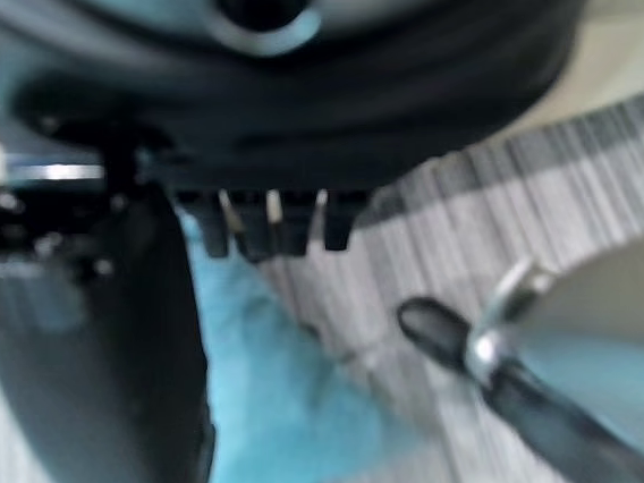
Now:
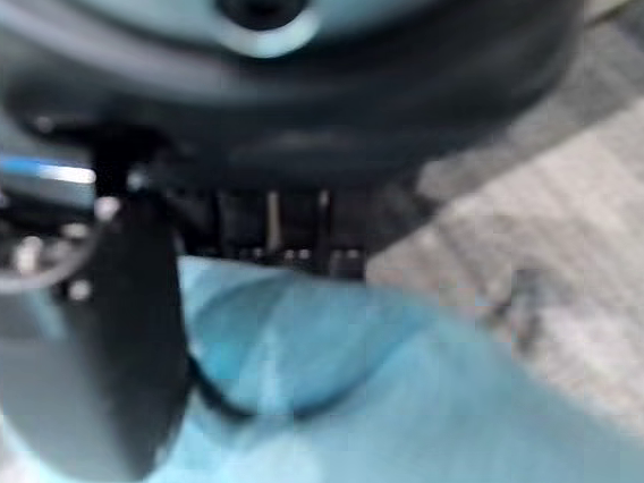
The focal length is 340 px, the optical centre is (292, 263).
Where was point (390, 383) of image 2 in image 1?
[210, 304]
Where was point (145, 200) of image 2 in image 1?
on the gripper
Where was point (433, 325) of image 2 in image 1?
[227, 293]
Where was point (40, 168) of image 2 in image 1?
moved
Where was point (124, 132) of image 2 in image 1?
on the gripper
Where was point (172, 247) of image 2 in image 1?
moved
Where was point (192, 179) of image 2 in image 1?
on the gripper
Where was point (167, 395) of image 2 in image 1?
on the gripper
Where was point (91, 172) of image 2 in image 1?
moved
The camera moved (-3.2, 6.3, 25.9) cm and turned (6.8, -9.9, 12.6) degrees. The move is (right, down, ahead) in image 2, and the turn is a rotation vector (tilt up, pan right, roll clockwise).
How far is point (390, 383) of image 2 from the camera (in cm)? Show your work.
Same point in image 1: (210, 304)
Lens distortion: small
Corrected for the turn = (210, 304) rotated by (-6.8, 9.9, -12.6) degrees = (284, 355)
Shift in x = 284 - 390 = -106 px
Pixels from centre = 284 - 292 = -8 px
Depth = (focal length · move right - pixels from centre · move ahead) / shift = (340 · (-3.2) - (-8) · 25.9) / (-106) = (-1088 - (-207.2)) / (-106) = -880.8 / (-106) = 8.3 cm
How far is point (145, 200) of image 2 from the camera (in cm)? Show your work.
Same point in image 1: it moves with the camera, so can't triangulate
Depth ≈ 6.2 cm
